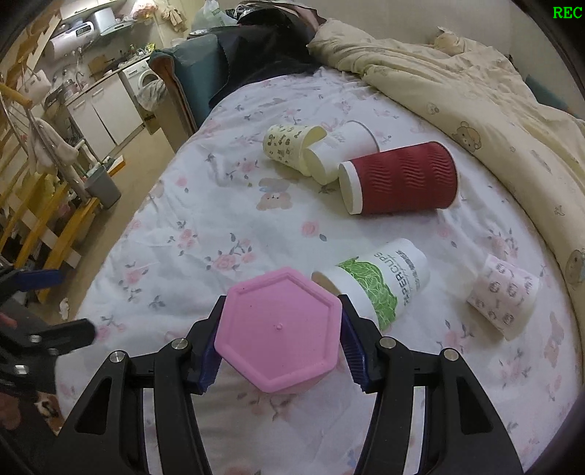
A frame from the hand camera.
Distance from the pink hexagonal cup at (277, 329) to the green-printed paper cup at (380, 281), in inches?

~3.5 inches

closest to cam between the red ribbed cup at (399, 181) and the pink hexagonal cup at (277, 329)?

the pink hexagonal cup

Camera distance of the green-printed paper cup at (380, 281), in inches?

~5.5 inches

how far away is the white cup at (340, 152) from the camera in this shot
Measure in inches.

~9.5 inches

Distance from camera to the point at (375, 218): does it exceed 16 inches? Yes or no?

no

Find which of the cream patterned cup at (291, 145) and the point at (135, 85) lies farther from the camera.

the point at (135, 85)

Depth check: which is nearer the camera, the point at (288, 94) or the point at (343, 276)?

the point at (343, 276)

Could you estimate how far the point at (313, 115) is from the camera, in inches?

~14.9 inches

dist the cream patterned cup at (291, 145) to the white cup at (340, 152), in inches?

~2.4 inches

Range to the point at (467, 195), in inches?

~9.1 inches

